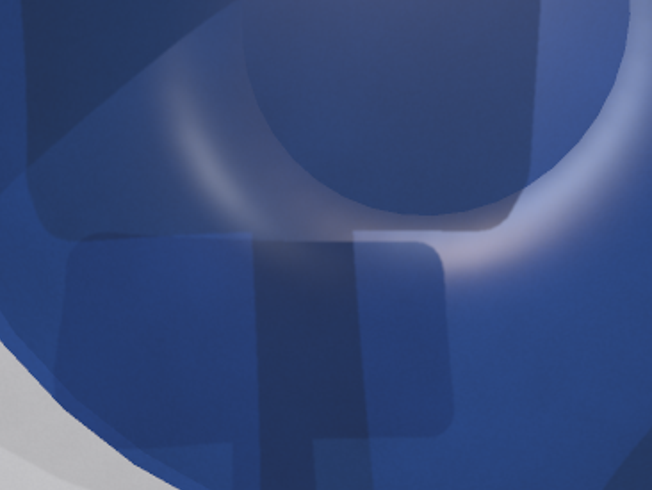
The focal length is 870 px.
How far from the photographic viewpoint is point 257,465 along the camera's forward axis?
15.6cm

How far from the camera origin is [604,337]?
0.172 m

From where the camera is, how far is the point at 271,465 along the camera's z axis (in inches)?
6.18

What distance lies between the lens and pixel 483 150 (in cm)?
17.9

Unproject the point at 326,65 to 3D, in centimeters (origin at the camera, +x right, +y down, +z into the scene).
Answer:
(0.0, -3.5, 17.5)

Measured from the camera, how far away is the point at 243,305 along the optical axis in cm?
17.3

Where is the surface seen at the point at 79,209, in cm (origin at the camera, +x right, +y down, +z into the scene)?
(-4.5, -0.7, 15.9)

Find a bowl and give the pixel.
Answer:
(391, 180)

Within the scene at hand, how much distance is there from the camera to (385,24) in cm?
17.3

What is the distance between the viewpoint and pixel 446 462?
164mm

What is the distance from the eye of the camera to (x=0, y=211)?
14.6 cm
